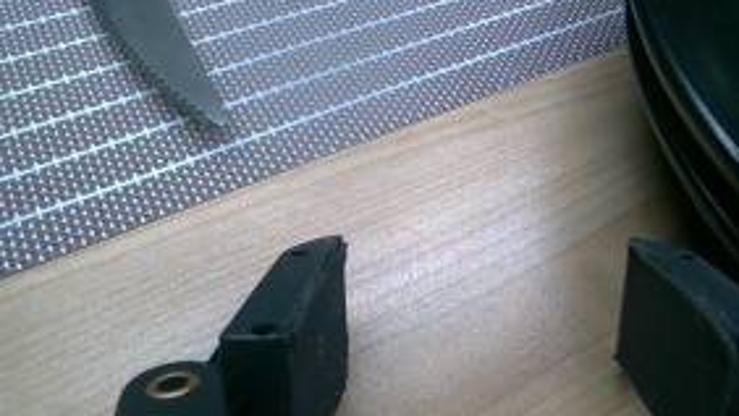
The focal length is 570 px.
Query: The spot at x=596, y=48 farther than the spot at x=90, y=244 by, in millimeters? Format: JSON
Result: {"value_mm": 36}
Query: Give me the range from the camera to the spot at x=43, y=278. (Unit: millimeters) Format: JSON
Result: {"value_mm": 118}
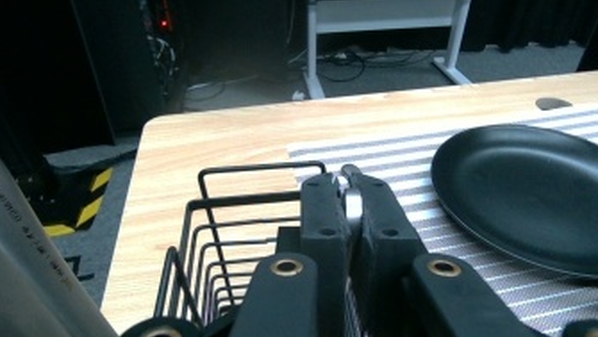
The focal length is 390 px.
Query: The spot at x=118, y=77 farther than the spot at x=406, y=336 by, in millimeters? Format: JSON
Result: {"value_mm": 1295}
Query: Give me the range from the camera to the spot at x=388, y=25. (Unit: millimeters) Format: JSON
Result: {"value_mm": 1857}
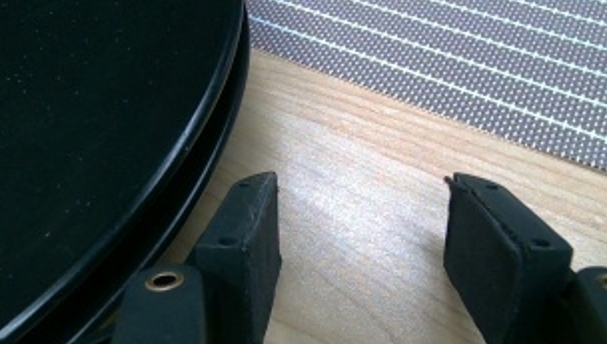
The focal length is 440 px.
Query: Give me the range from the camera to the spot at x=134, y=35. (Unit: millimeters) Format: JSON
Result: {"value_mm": 135}
